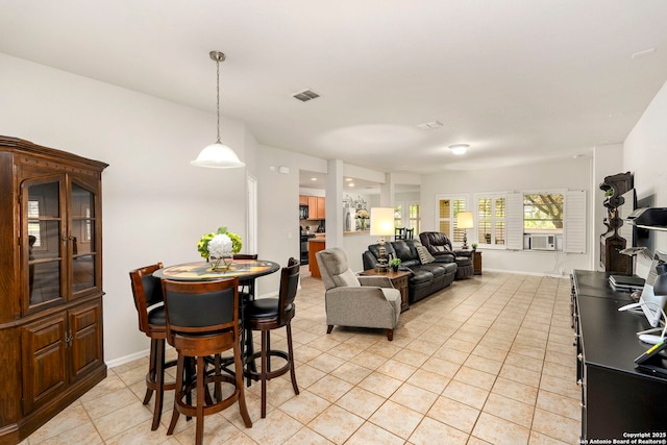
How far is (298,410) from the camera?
2291 mm

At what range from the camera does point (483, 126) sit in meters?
4.37

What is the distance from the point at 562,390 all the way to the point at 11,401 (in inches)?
155

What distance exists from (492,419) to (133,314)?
10.7ft

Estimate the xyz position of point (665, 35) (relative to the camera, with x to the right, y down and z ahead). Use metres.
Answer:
(2.31, -1.30, 2.17)

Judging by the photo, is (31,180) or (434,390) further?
(434,390)

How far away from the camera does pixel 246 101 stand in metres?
3.40

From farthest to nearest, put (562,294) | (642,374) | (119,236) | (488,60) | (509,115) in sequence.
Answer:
(562,294)
(509,115)
(119,236)
(488,60)
(642,374)

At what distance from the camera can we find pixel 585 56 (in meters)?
2.46

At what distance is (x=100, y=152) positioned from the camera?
2910 mm

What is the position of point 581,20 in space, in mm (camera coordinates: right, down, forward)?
(1583, -1293, 1990)

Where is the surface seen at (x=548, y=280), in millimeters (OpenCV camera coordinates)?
(4680, 1269, 6766)

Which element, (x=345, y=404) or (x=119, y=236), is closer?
(x=345, y=404)

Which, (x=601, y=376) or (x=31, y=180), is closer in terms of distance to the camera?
(x=601, y=376)

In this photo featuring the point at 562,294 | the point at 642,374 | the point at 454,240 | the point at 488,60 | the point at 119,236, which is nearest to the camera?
the point at 642,374

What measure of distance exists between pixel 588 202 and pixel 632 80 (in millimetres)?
4895

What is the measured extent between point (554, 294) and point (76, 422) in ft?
22.1

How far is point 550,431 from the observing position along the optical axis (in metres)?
2.03

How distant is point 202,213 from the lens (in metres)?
3.65

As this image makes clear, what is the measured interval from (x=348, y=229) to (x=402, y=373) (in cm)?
819

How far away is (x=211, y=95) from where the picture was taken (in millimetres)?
3213

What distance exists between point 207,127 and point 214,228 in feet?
3.96

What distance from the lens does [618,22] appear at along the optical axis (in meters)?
2.02
